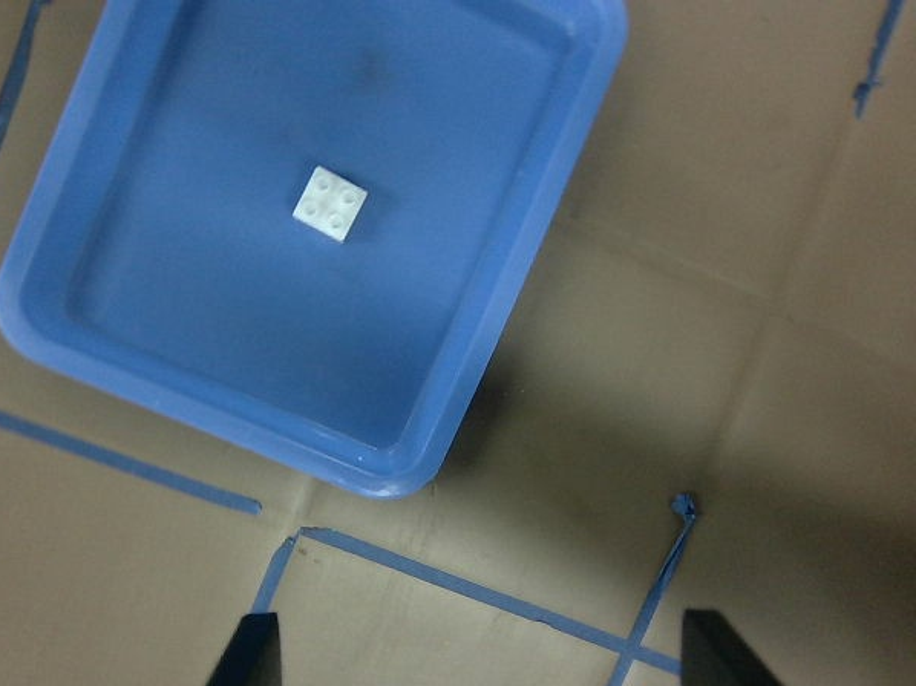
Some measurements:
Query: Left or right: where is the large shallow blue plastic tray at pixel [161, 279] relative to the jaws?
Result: Looks like left.
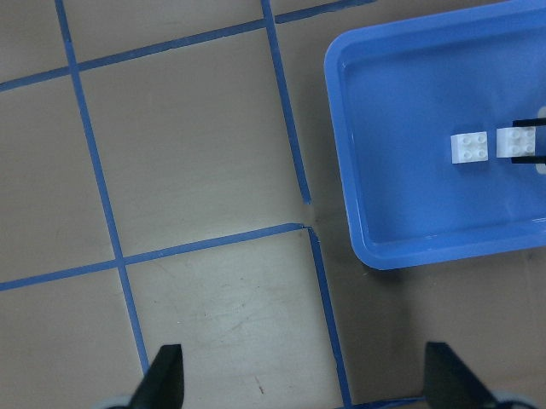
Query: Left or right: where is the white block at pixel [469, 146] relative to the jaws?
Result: Looks like right.
